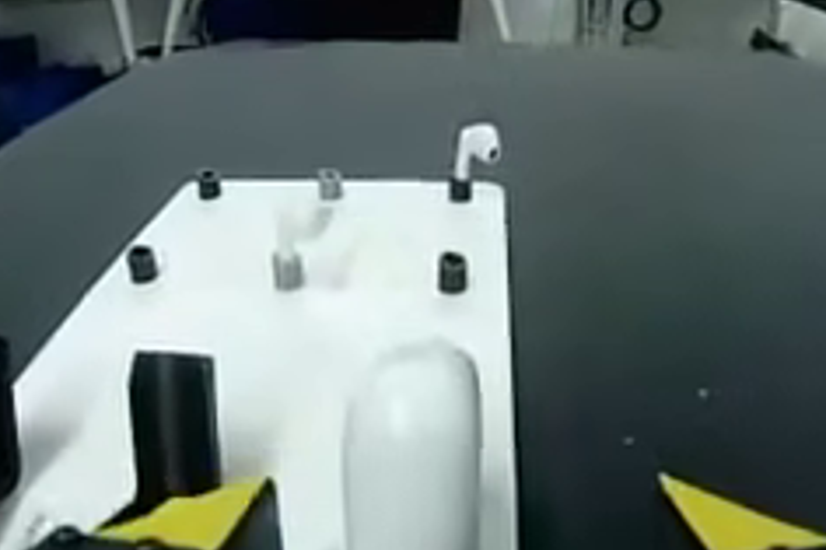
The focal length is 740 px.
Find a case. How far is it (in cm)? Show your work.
Location: (414, 464)
Endpoints: (344, 485), (481, 485)
Span in pixels = 481 - 344 = 137 px
Physical span: about 2.2 cm
Distance from the camera = focal length * physical span / span in pixels = 740 * 2.2 / 137 = 11.9 cm
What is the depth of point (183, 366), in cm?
15.8
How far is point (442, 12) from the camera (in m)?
2.122
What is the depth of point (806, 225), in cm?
33.7
